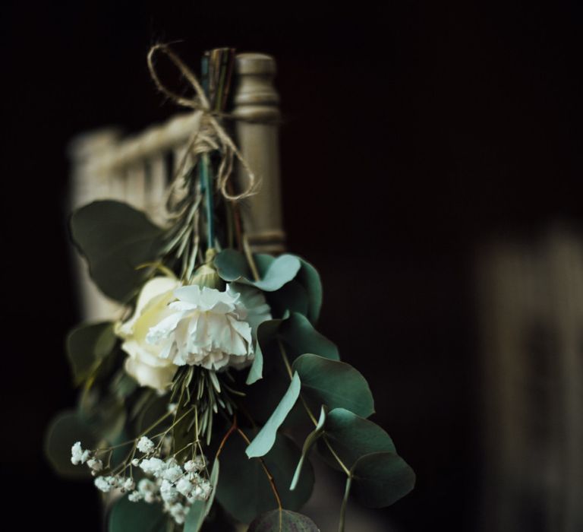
- How much is the width of the turned wood post at pixel (260, 149)?
(A) 0.051 metres
(B) 0.024 metres
- (B) 0.024 metres
- length the white carnation at pixel (209, 327) please
(A) 0.067 metres
(B) 0.021 metres
(C) 0.037 metres
- (A) 0.067 metres
- Give me a length estimate for the tied twine loop at pixel (206, 128).
(A) 0.022 metres
(B) 0.049 metres
(C) 0.237 metres
(D) 0.108 metres
- (D) 0.108 metres
